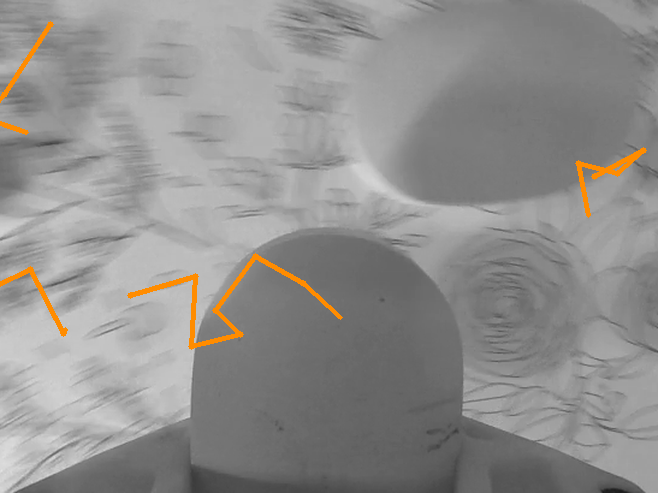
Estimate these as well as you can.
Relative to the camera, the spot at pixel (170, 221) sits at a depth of 12.4 centimetres.
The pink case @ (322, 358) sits 6.4 centimetres from the camera.
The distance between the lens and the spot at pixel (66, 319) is 12.6 centimetres.
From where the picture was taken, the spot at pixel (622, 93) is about 11.9 centimetres away.
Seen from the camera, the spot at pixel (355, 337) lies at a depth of 6.4 centimetres.
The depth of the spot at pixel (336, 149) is 12.2 centimetres.
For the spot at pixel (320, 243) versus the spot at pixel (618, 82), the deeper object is the spot at pixel (618, 82).
